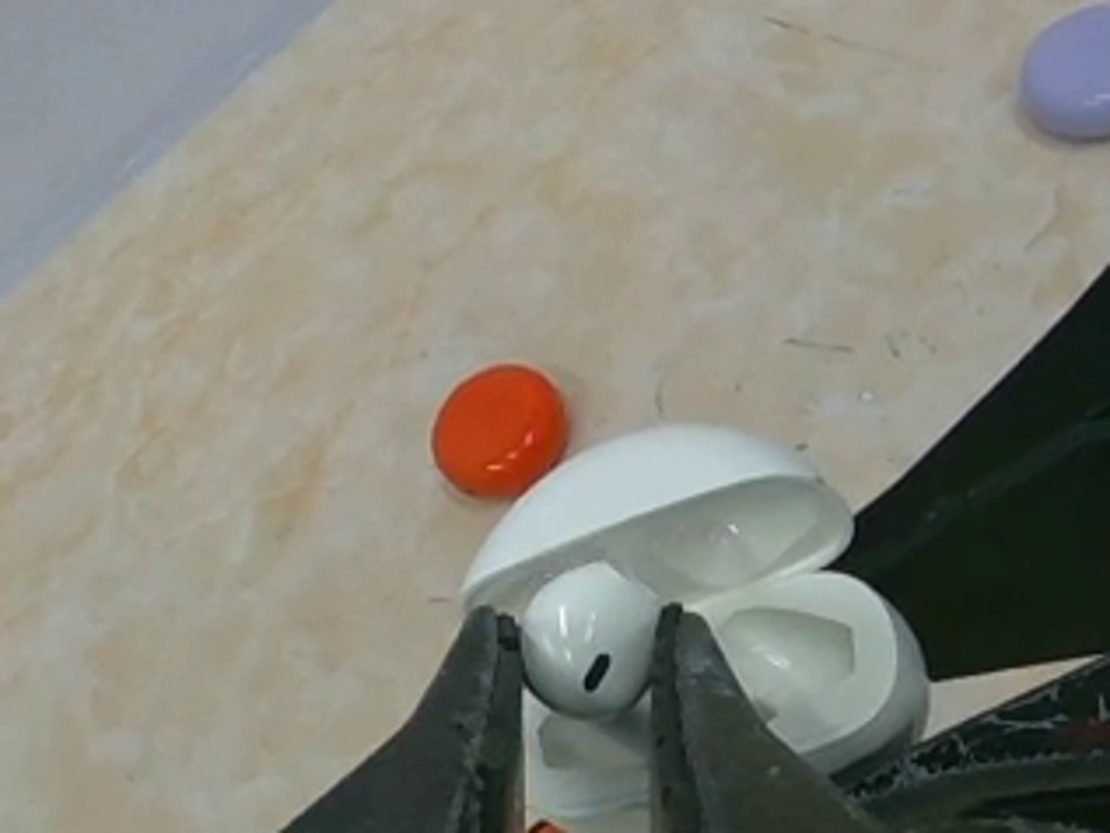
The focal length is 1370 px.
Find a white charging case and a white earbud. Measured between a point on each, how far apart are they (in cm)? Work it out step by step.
White charging case: at (716, 519), depth: about 14.9 cm
White earbud: at (590, 624), depth: about 14.3 cm
Offset across the image: about 1.7 cm
Depth offset = 14.9 - 14.3 = 0.6 cm
Total distance = sqrt(offset across the image^2 + depth offset^2) = sqrt(1.7^2 + 0.6^2) = 1.8 cm
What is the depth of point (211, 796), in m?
0.46
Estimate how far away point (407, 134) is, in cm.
60.6
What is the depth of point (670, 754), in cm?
10.5
